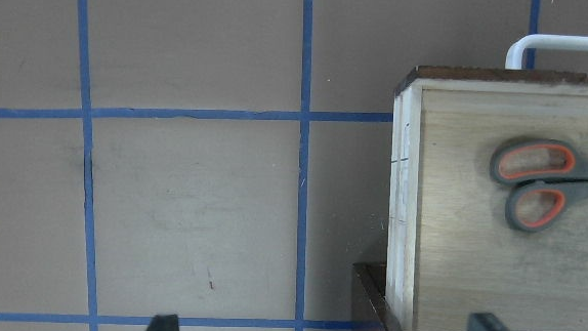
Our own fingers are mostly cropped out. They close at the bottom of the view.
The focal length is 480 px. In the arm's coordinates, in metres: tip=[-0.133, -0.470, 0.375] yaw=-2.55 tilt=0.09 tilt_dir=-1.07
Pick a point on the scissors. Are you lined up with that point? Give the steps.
Scissors: pixel (550, 175)
Where the gripper would land: (304, 196)
Error right in the picture ≈ 0.204 m
Error up in the picture ≈ 0.029 m
Picture right, in the arm's axes = (cos(yaw), sin(yaw)) = (cos(-2.55), sin(-2.55)) = (-0.830, -0.558)
Picture up, in the arm's axes = (-sin(yaw), cos(yaw)) = (0.558, -0.830)
Move = error right * picture right + error up * picture up = 0.204 * (-0.830, -0.558) + 0.029 * (0.558, -0.830) = (-0.153, -0.138) m
Target = tip + move = (-0.133, -0.470) + (-0.153, -0.138) = (-0.286, -0.608) m
Length of the move = sqrt((-0.153)^2 + (-0.138)^2) = 0.206 m
Lined up (within 0.02 m)? 0.206 >= 0.02, so no
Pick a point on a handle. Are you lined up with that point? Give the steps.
Handle: pixel (554, 42)
Where the gripper would land: (304, 196)
Error right in the picture ≈ 0.192 m
Error up in the picture ≈ 0.134 m
Picture right, in the arm's axes = (cos(yaw), sin(yaw)) = (cos(-2.55), sin(-2.55)) = (-0.830, -0.558)
Picture up, in the arm's axes = (-sin(yaw), cos(yaw)) = (0.558, -0.830)
Move = error right * picture right + error up * picture up = 0.192 * (-0.830, -0.558) + 0.134 * (0.558, -0.830) = (-0.085, -0.218) m
Target = tip + move = (-0.133, -0.470) + (-0.085, -0.218) = (-0.218, -0.688) m
Length of the move = sqrt((-0.085)^2 + (-0.218)^2) = 0.234 m
Lined up (within 0.02 m)? 0.234 >= 0.02, so no
